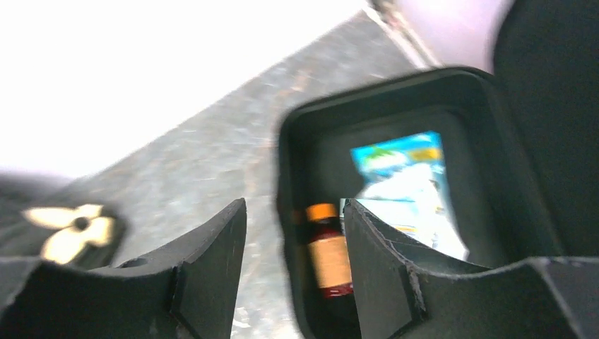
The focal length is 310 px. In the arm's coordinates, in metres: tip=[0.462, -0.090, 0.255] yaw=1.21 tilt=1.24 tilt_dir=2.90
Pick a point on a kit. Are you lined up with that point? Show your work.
Kit: at (395, 88)
Going straight down, the gripper lands at: (361, 246)
Offset right in the image ≈ 0.056 m
Offset up in the image ≈ 0.154 m
Image right, in the arm's axes = (cos(yaw), sin(yaw)) = (cos(1.21), sin(1.21)) = (0.353, 0.936)
Image up, in the arm's axes = (-sin(yaw), cos(yaw)) = (-0.936, 0.353)
Move = offset right × image right + offset up × image up = 0.056 × (0.353, 0.936) + 0.154 × (-0.936, 0.353) = (-0.124, 0.107) m
New position = tip + move = (0.462, -0.090) + (-0.124, 0.107) = (0.338, 0.017) m
Length of the move = √((-0.124)² + 0.107²) = 0.164 m
Lined up (within 0.02 m)? 0.164 ≥ 0.02, so no
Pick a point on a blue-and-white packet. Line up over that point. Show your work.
Blue-and-white packet: at (406, 180)
Going straight down, the gripper lands at: (361, 246)
Offset right in the image ≈ 0.057 m
Offset up in the image ≈ 0.063 m
Image right, in the arm's axes = (cos(yaw), sin(yaw)) = (cos(1.21), sin(1.21)) = (0.353, 0.936)
Image up, in the arm's axes = (-sin(yaw), cos(yaw)) = (-0.936, 0.353)
Move = offset right × image right + offset up × image up = 0.057 × (0.353, 0.936) + 0.063 × (-0.936, 0.353) = (-0.039, 0.076) m
New position = tip + move = (0.462, -0.090) + (-0.039, 0.076) = (0.423, -0.014) m
Length of the move = √((-0.039)² + 0.076²) = 0.085 m
Already lined up (within 0.02 m)? 0.085 ≥ 0.02, so no
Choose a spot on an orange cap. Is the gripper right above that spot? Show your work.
Orange cap: at (322, 212)
Going straight down, the gripper lands at: (361, 246)
Offset right in the image ≈ -0.036 m
Offset up in the image ≈ 0.035 m
Image right, in the arm's axes = (cos(yaw), sin(yaw)) = (cos(1.21), sin(1.21)) = (0.353, 0.936)
Image up, in the arm's axes = (-sin(yaw), cos(yaw)) = (-0.936, 0.353)
Move = offset right × image right + offset up × image up = -0.036 × (0.353, 0.936) + 0.035 × (-0.936, 0.353) = (-0.045, -0.021) m
New position = tip + move = (0.462, -0.090) + (-0.045, -0.021) = (0.417, -0.111) m
Length of the move = √((-0.045)² + (-0.021)²) = 0.050 m
Lined up (within 0.02 m)? 0.050 ≥ 0.02, so no
